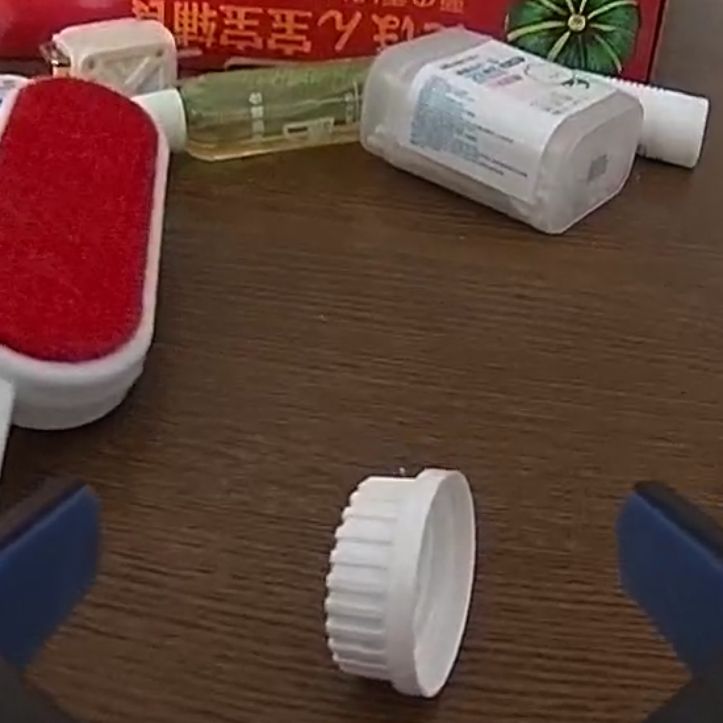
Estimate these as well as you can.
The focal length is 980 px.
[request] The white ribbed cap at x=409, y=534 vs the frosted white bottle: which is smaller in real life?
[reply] The white ribbed cap
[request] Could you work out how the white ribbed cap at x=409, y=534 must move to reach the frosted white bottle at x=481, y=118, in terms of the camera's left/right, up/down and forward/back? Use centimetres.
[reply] Right 3.2 centimetres, up 9.3 centimetres, forward 16.4 centimetres
